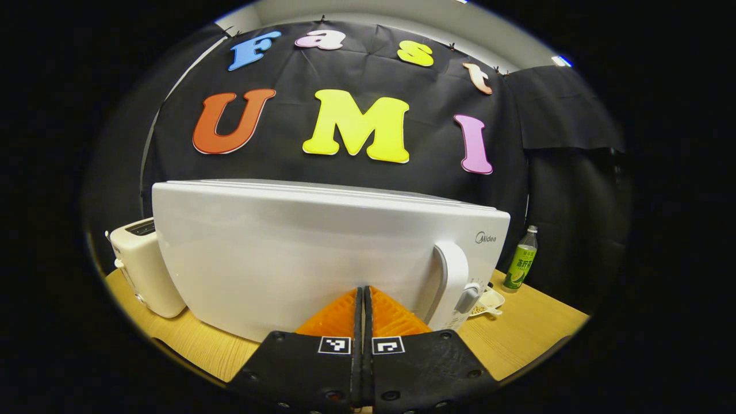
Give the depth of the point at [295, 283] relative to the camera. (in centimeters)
Around 11.9 cm.
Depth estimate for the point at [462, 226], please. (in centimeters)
Around 13.6 cm.
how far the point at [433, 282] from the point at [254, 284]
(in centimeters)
Around 14.5 cm.
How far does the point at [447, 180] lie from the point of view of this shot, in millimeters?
Around 578 mm.
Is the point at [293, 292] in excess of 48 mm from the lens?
Yes.
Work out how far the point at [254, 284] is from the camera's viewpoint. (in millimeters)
Around 113 mm.
